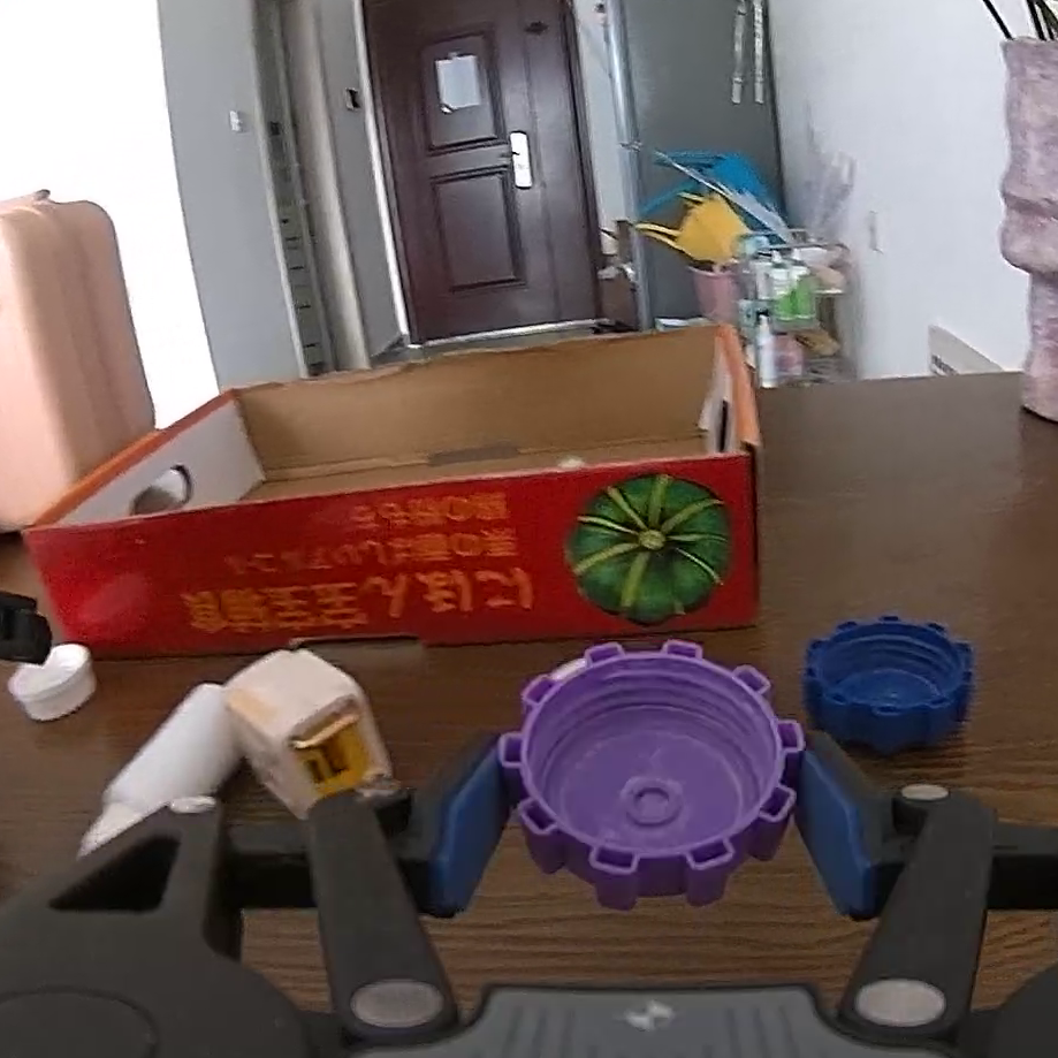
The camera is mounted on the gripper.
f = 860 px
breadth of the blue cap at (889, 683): 5.0 cm
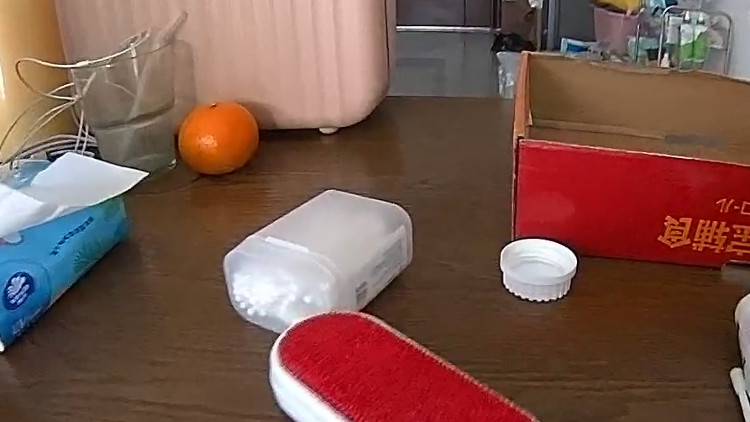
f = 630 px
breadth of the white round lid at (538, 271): 4.0 cm
